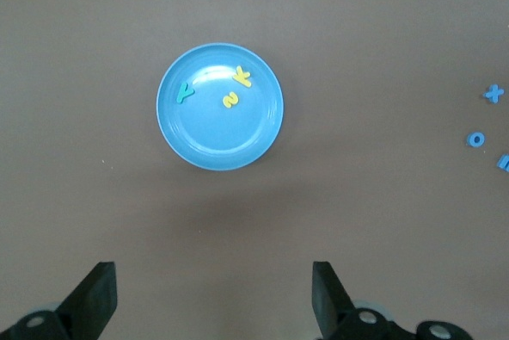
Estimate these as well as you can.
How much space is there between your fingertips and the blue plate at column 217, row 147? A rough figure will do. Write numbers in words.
Thirty-nine centimetres.
